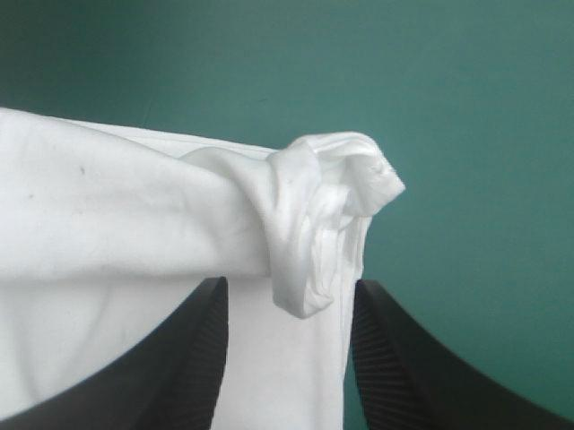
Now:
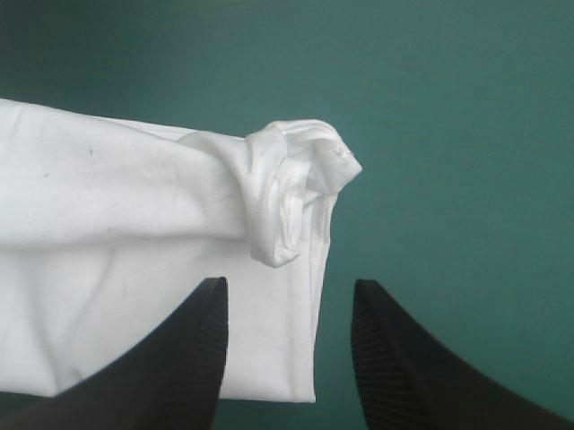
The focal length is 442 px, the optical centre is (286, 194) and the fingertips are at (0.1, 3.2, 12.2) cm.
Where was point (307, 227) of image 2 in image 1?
[337, 254]
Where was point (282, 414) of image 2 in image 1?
out of view
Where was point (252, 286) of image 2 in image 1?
[273, 326]
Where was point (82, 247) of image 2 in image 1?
[72, 283]
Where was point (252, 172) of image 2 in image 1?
[278, 208]
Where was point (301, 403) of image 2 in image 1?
out of view
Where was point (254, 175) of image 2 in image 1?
[281, 211]
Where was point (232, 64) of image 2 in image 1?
[249, 60]
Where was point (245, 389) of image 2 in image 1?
out of view
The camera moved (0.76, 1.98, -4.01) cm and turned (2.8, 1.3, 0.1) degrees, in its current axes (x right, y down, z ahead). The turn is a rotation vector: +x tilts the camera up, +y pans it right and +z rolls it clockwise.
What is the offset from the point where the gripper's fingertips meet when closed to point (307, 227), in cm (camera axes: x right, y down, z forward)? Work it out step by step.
In image 1: (337, 254)
Lens distortion: small
With the camera's turn undone = (337, 254) rotated by (-2.8, -1.3, -0.1) degrees = (327, 276)
Shift in y = 276 - 227 = 49 px
Pixels from centre = 276 - 194 = 82 px
Depth = (focal length * move down - pixels from centre * move ahead) / shift = (442 * 1.98 - 82 * (-4.01)) / 49 = (875.16 - (-328.82)) / 49 = 1203.98 / 49 = 24.6 cm
Right of the camera = (x - centre x) * depth / focal length = (307 - 286) * 24.6 / 442 = 1.2 cm
Down from the camera = (y - centre y) * depth / focal length = (227 - 194) * 24.6 / 442 = 1.8 cm
From the fingertips = (right, down, depth) - fingertips = (1.2, 1.8, 24.6) - (0.1, 3.2, 12.2) = (1.1, -1.4, 12.4) cm
Between the fingers? no
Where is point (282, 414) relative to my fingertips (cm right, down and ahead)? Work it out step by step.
In image 1: out of view, so can't triangulate
Estimated depth: about 24.5 cm
Right of the camera = (x - centre x) * depth / focal length = (282 - 286) * 24.5 / 442 = -0.2 cm
Down from the camera = (y - centre y) * depth / focal length = (414 - 194) * 24.5 / 442 = 12.2 cm
From the fingertips = (right, down, depth) - fingertips = (-0.2, 12.2, 24.5) - (0.1, 3.2, 12.2) = (-0.3, 9.0, 12.3) cm
Between the fingers? no
